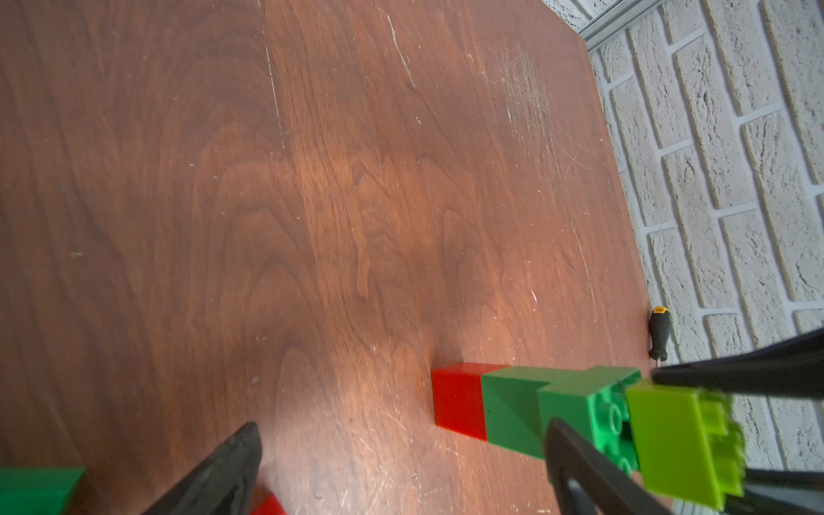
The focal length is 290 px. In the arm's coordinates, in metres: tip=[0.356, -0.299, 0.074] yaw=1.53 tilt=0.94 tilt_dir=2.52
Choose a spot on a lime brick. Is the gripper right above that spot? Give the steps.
Lime brick: at (688, 435)
Going straight down, the gripper lands at: (333, 404)
Gap right in the picture: about 0.069 m
Gap up in the picture: about -0.001 m
Picture right, in the arm's axes = (cos(yaw), sin(yaw)) = (cos(1.53), sin(1.53)) = (0.041, 0.999)
Picture up, in the arm's axes = (-sin(yaw), cos(yaw)) = (-0.999, 0.041)
Move = gap right * picture right + gap up * picture up = 0.069 * (0.041, 0.999) + (-0.001) * (-0.999, 0.041) = (0.004, 0.069) m
New position = tip + move = (0.356, -0.299) + (0.004, 0.069) = (0.360, -0.230) m
Length of the move = sqrt(0.004^2 + 0.069^2) = 0.069 m
Lined up (within 0.02 m)? 0.069 >= 0.02, so no
